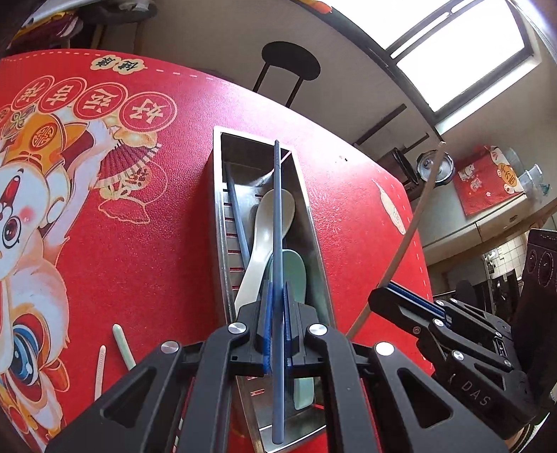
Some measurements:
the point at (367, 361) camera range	2.6 inches
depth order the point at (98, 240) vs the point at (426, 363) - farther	The point at (426, 363)
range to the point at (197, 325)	5.8 inches
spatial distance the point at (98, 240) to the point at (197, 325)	4.1 inches
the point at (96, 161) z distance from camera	5.7 inches
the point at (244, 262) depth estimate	7.5 inches
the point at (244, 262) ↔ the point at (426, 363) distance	16.6 inches
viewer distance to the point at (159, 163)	7.2 inches
